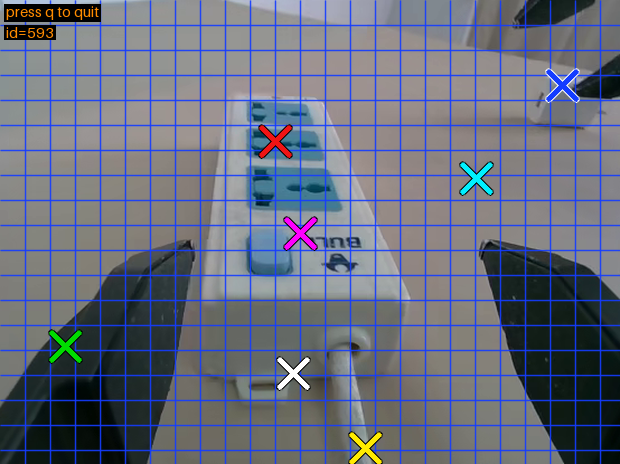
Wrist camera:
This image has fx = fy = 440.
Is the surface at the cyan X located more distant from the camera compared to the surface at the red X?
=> yes
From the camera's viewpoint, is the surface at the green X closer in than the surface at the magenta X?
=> yes
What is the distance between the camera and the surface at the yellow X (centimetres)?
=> about 10.7 centimetres
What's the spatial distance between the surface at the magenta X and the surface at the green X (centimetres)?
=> about 8.6 centimetres
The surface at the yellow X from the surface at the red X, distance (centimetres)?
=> about 13.4 centimetres
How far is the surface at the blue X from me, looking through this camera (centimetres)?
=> about 34.8 centimetres
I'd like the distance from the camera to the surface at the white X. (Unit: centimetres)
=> about 13.4 centimetres
